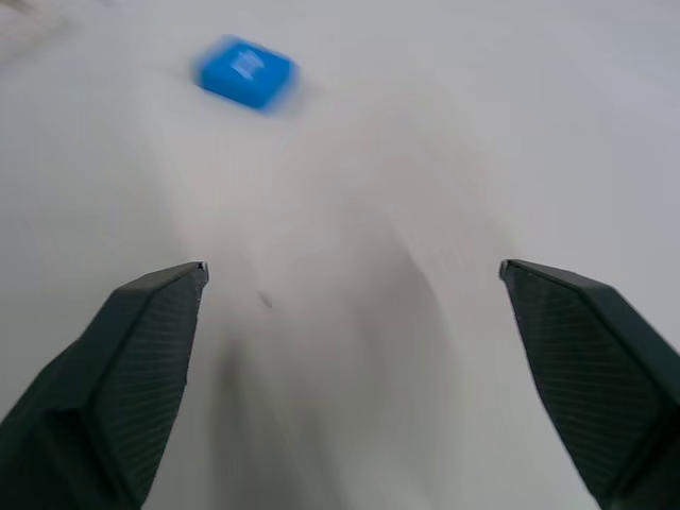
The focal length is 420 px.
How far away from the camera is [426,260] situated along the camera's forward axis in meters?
0.138

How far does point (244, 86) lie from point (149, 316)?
0.119 meters

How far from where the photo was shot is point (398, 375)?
0.115 metres

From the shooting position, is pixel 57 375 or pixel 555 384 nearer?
pixel 57 375

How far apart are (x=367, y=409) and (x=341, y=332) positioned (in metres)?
0.022

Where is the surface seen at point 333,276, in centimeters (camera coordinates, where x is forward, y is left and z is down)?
(13.0, 0.0, 0.7)

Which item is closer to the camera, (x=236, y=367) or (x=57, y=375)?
(x=57, y=375)

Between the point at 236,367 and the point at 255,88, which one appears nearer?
the point at 236,367

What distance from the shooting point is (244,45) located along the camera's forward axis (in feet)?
0.554

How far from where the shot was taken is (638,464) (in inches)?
2.34

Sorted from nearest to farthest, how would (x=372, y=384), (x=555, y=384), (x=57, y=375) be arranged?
(x=57, y=375)
(x=555, y=384)
(x=372, y=384)

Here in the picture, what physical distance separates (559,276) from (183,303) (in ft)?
0.248

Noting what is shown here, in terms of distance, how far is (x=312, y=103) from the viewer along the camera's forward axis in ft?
0.582

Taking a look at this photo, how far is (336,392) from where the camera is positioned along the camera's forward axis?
11.0cm

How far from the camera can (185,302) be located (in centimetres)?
8.8

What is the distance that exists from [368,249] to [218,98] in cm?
9.0

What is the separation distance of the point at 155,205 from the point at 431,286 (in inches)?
3.58

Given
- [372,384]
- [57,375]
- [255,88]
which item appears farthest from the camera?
[255,88]

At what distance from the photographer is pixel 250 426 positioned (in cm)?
10.1

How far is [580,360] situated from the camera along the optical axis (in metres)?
0.071

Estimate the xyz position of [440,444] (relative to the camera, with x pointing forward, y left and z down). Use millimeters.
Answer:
(105, -27, 48)

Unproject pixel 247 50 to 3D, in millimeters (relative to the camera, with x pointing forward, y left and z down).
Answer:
(168, 35, -83)

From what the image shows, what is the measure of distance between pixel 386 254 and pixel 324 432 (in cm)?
5.9
